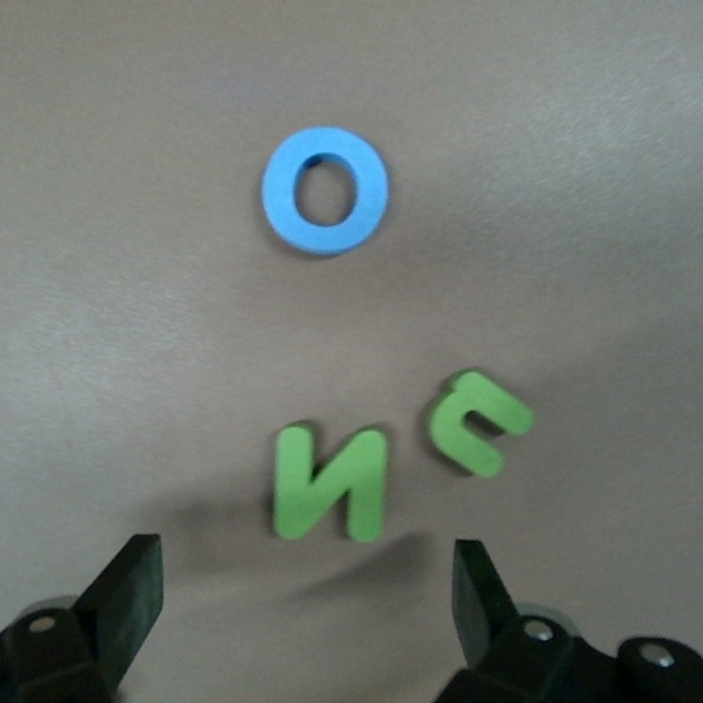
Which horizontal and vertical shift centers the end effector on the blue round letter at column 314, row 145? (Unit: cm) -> Right: 0.3 centimeters / up: 11.8 centimeters.
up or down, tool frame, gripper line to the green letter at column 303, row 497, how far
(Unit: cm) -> Up: 2.4 centimeters.
